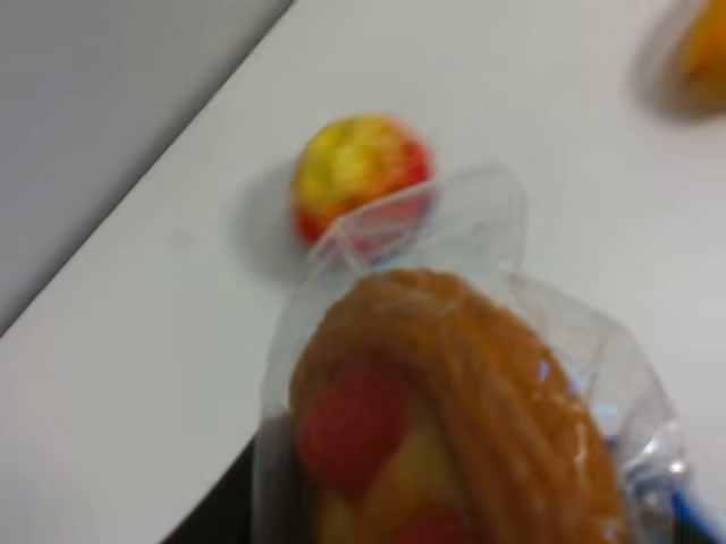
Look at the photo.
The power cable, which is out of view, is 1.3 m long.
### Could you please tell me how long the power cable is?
The power cable is 1.3 m long.

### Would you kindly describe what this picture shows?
A blurry close-up shows a brown, bread-like item with red and yellow parts in a clear plastic bag, above a pale surface with a round red and yellow object and part of an orange-yellow object at the edge.

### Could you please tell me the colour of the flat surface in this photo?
The flat surface is white.

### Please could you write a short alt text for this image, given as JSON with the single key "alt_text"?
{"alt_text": "Blurry view of a clear plastic bag holding a brown item, with a round red and yellow object behind it on a pale surface"}

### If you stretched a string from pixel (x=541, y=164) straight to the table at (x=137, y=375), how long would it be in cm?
22.1 centimetres

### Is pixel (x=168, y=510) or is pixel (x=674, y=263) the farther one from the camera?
pixel (x=674, y=263)

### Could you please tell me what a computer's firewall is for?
Blocking unwanted network traffic

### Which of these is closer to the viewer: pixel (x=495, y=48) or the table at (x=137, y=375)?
the table at (x=137, y=375)

